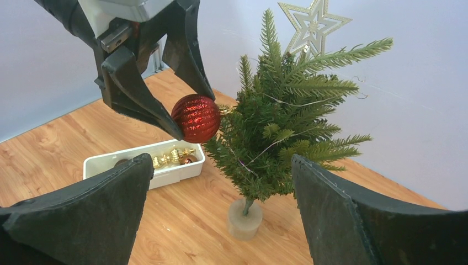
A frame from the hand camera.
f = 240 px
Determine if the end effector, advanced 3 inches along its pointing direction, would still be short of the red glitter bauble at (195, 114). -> yes
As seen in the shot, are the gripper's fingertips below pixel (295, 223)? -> No.
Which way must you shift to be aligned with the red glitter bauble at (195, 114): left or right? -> Left, that's it.
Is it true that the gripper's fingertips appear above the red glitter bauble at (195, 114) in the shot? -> No.
